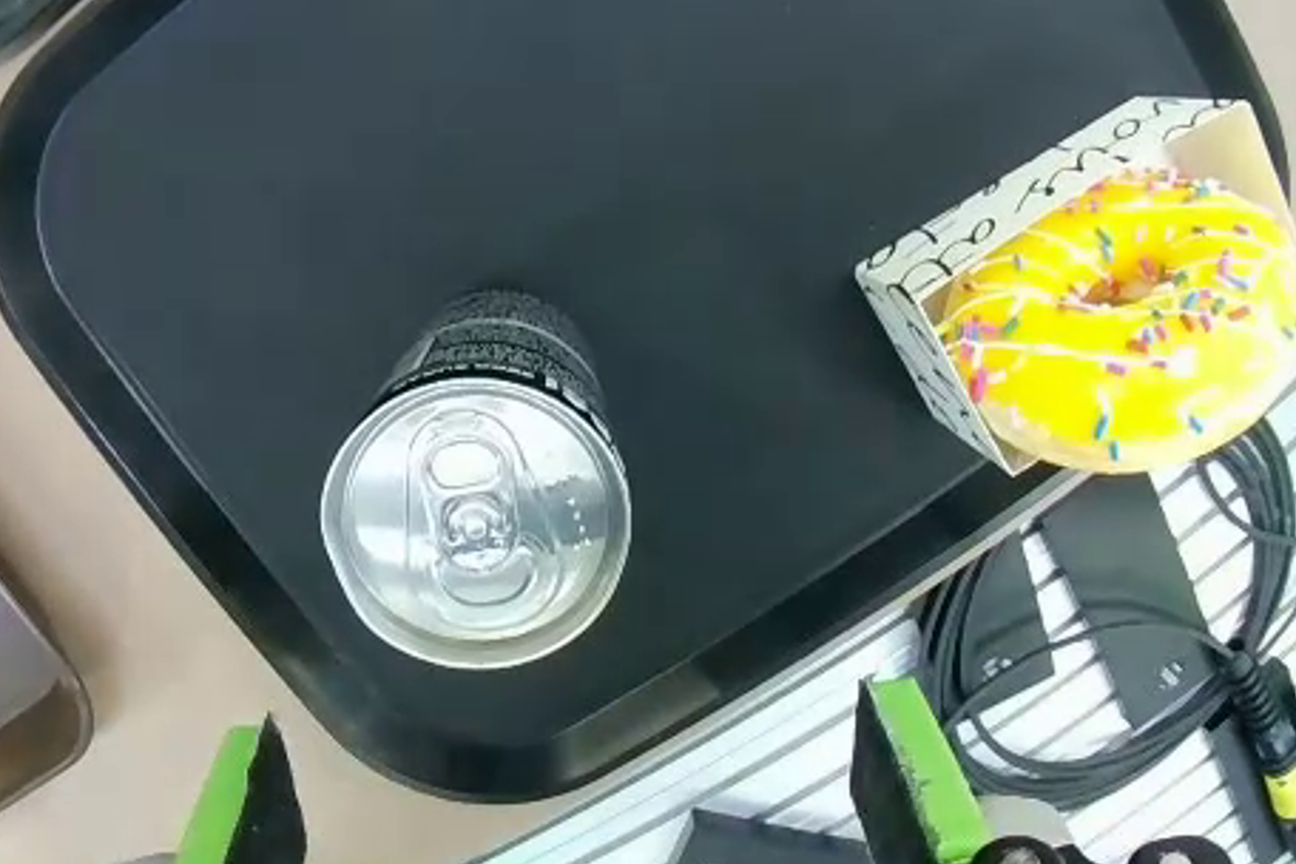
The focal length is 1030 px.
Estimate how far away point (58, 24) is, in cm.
25.9
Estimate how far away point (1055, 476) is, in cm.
27.8
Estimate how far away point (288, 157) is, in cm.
26.7
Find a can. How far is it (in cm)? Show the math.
Pixel: (476, 501)
Opposite edges: (321, 529), (616, 445)
Size in the image = sqrt((616 - 321)**2 + (529 - 445)**2) = 307 px
Physical size ~ 5.1 cm
Distance = focal length * physical size / size in the image = 1030 * 5.1 / 307 = 17.1 cm
